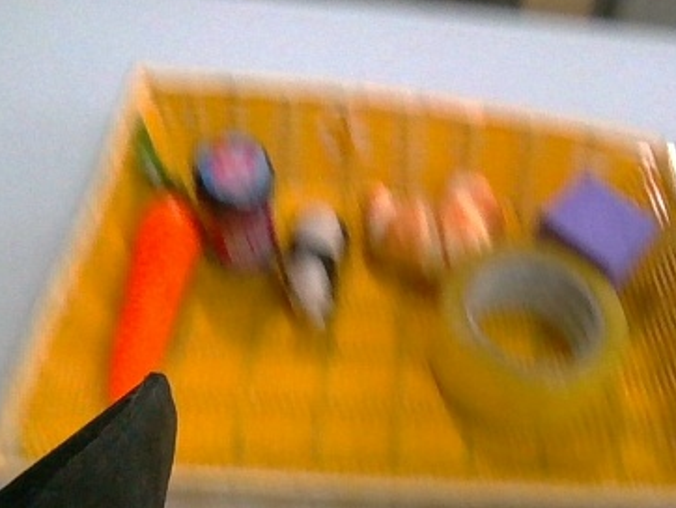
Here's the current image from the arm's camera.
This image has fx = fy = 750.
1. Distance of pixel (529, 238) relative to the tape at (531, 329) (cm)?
~8.2 cm
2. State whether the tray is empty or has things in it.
The tray has several things in it.
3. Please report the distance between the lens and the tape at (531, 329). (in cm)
It's about 47.0 cm away.
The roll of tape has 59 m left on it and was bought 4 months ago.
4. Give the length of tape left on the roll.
59 m
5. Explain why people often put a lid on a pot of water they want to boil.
A lid keeps heat and steam in, so the water boils sooner.
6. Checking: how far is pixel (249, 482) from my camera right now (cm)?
The depth is 33.9 cm.
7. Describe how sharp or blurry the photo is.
The photo is noticeably blurry, so fine details are smeared.
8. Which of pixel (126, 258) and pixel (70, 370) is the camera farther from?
Probably pixel (126, 258).
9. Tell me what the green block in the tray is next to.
The block isn't green but purple, and it is next to the roll of tape.
